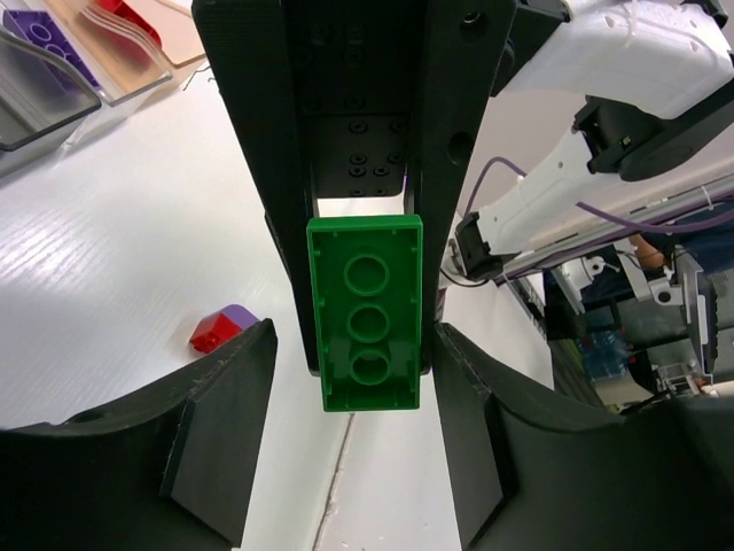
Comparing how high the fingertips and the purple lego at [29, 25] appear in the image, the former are lower.
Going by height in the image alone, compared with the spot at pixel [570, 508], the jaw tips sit higher.
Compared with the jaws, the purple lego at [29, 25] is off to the left.
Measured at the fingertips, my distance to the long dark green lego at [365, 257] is 3.0 cm.
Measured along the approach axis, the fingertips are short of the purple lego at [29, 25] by 27.7 cm.
